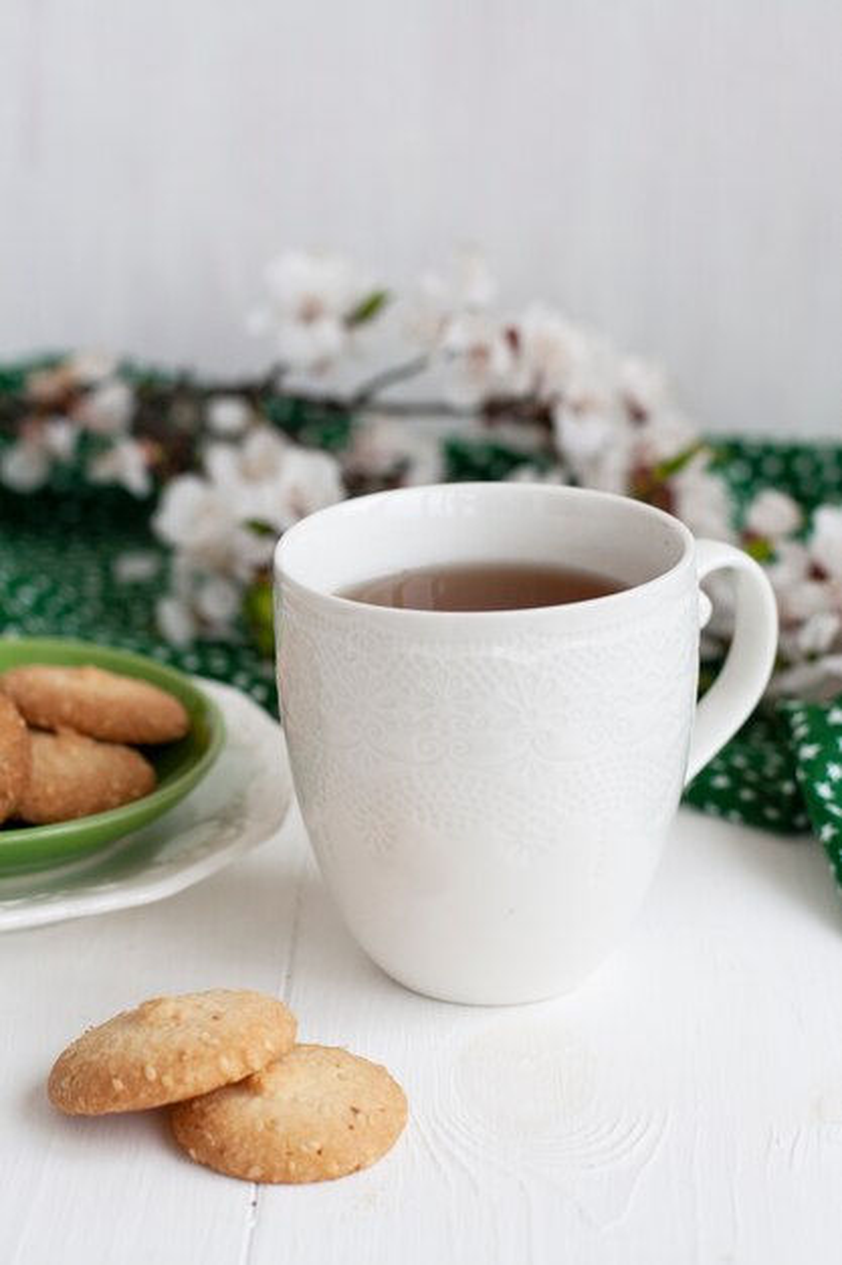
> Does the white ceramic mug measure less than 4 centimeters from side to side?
no
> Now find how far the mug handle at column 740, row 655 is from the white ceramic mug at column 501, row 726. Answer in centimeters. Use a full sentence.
Taking depth into account, the white ceramic mug at column 501, row 726 and the mug handle at column 740, row 655 are 9.3 centimeters apart.
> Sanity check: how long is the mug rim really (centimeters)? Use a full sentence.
Measured along its longest side, the mug rim is about 8.5 centimeters.
